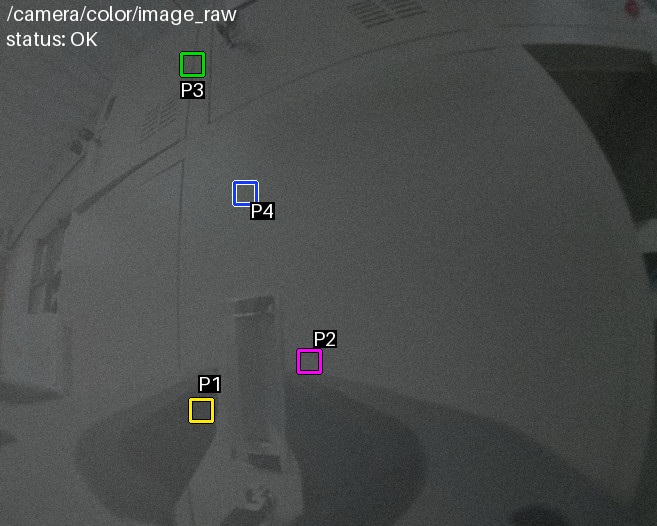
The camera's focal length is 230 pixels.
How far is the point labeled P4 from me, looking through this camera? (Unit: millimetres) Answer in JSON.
{"estimate_mm": 160}
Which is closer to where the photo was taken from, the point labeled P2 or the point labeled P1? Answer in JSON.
{"estimate": "point labeled P1"}
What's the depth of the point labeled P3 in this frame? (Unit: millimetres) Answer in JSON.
{"estimate_mm": 229}
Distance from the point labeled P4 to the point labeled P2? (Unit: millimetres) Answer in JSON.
{"estimate_mm": 122}
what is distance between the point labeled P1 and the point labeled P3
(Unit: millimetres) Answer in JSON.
{"estimate_mm": 396}
